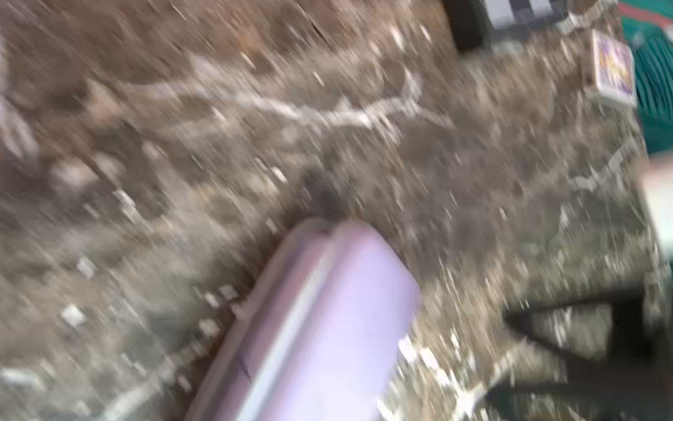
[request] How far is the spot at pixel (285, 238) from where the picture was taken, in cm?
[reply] 26.1 cm, roughly.
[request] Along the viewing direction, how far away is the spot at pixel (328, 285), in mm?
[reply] I'd say 211 mm.
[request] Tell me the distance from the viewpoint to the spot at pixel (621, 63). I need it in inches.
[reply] 18.5 in, roughly.
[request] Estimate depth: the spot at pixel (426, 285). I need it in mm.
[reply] Somewhere near 314 mm.
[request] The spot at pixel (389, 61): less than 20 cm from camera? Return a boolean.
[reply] False
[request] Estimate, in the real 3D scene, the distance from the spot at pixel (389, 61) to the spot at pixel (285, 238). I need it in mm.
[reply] ~150 mm
